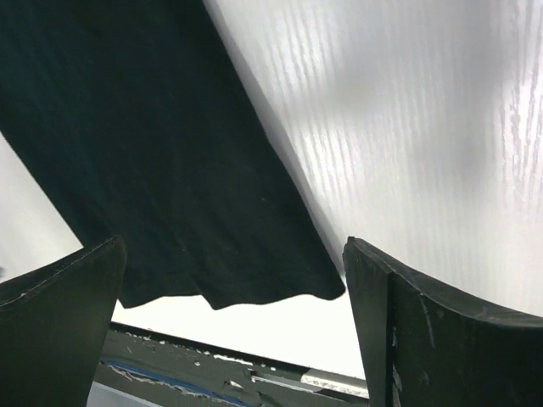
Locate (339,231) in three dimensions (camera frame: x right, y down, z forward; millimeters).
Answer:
(39, 16, 211)

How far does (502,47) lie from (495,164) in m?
0.05

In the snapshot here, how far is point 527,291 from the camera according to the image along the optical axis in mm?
184

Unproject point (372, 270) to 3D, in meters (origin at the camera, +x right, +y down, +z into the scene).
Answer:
(0.031, 0.021, 0.114)

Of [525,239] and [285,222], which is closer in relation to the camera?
[525,239]

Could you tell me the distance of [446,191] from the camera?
0.18 m

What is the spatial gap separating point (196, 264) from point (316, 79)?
161mm

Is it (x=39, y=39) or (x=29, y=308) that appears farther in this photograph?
(x=39, y=39)

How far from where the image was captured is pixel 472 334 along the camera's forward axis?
2.55 inches

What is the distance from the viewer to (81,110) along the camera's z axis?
0.24m

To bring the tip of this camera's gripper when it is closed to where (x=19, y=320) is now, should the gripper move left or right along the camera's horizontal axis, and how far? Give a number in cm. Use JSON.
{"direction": "left", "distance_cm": 4.0}

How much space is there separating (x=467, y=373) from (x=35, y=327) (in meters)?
0.09

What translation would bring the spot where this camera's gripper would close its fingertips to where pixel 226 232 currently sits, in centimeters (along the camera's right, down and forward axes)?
(-1.3, 0.2, 9.2)

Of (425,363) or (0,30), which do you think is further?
(0,30)

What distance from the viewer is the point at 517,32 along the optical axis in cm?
13.8

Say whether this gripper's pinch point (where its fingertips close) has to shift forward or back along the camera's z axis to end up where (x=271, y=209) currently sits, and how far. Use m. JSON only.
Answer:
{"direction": "forward", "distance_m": 0.069}

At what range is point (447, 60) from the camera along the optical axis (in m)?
0.15

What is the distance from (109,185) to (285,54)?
6.79 inches

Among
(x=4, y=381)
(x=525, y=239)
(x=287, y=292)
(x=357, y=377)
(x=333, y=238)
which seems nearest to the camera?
(x=4, y=381)

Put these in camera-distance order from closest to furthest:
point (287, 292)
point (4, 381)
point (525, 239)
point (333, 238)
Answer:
point (4, 381) → point (525, 239) → point (333, 238) → point (287, 292)

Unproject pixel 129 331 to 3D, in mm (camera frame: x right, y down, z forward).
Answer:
(-158, 143, 392)

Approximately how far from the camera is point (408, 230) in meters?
0.19

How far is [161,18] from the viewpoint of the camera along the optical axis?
188 mm

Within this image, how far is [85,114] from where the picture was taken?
0.797 ft

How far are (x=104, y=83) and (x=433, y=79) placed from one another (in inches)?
7.38

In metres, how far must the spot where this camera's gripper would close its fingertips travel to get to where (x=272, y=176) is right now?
0.07

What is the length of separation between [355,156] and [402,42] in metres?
0.06
